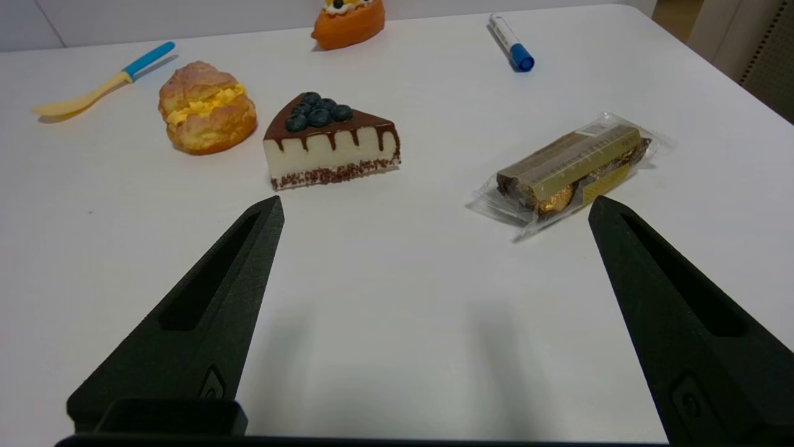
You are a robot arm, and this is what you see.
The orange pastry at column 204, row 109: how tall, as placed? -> In this pose, the height of the orange pastry at column 204, row 109 is 0.051 m.
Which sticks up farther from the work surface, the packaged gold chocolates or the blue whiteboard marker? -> Of the packaged gold chocolates and the blue whiteboard marker, the packaged gold chocolates is taller.
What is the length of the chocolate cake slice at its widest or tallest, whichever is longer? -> The object referred to as the chocolate cake slice is roughly 0.092 m long.
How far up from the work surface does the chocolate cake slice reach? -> The chocolate cake slice stands 0.046 m high.
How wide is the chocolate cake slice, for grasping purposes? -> From the image, the width of the chocolate cake slice is estimated at 0.066 m.
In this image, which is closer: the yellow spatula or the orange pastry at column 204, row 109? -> In this photo, of the yellow spatula and the orange pastry at column 204, row 109, the one closer to the camera is the orange pastry.
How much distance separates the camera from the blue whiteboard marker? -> The blue whiteboard marker is at a depth of 0.407 m.
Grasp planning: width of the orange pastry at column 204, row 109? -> The true width of the orange pastry at column 204, row 109 is 0.073 m.
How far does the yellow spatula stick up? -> In this pose, the height of the yellow spatula is 0.020 m.
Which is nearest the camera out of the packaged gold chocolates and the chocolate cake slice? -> Of the packaged gold chocolates and the chocolate cake slice, the one in front from the camera's view is the packaged gold chocolates.
